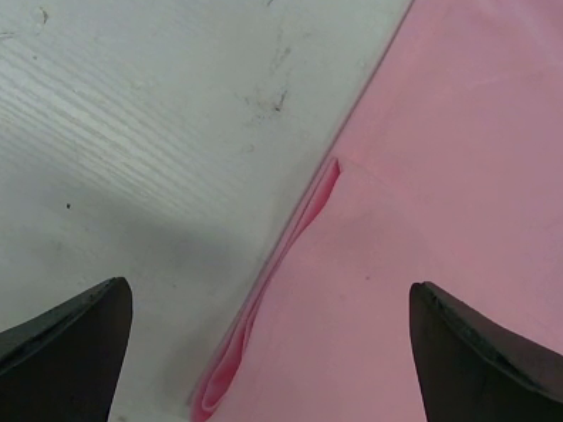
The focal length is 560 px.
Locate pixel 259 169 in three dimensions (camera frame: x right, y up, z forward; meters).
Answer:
(-0.009, 0.018, 0.242)

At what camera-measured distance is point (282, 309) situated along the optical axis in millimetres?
251

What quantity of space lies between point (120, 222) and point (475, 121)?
0.603 ft

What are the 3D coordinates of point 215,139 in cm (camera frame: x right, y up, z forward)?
(-2.7, 2.9, 23.4)

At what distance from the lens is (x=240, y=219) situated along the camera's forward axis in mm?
240

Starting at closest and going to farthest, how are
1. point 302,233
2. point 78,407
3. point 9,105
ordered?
1. point 78,407
2. point 9,105
3. point 302,233

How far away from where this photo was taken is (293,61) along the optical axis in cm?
24.5

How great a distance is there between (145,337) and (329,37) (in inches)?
5.98

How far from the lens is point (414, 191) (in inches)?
10.83

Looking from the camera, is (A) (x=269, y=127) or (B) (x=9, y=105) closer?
(B) (x=9, y=105)

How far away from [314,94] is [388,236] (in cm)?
7.7

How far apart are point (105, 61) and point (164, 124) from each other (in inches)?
1.24

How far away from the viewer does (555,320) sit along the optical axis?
12.66 inches

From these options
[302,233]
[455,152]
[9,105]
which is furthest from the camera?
[455,152]

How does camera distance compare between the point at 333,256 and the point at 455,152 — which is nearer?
the point at 333,256

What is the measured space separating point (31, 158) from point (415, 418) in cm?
22.0

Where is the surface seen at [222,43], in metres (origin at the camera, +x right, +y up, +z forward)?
(-0.024, 0.069, 0.232)

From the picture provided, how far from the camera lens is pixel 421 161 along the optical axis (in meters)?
0.275

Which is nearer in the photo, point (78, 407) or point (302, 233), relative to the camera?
point (78, 407)

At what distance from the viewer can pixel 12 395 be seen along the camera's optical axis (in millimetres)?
86

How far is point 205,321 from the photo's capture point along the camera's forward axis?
237 millimetres

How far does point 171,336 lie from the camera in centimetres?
23.1

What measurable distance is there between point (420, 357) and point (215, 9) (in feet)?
0.532
